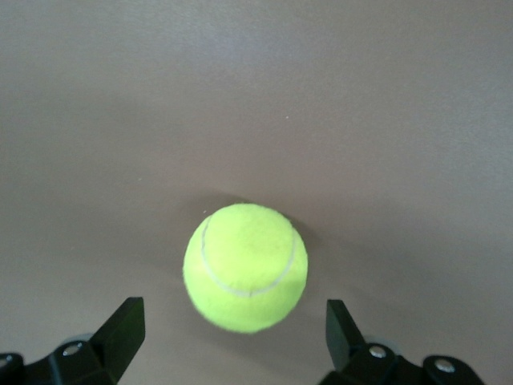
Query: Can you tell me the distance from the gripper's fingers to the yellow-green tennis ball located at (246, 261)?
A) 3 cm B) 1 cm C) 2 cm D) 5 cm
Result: A)
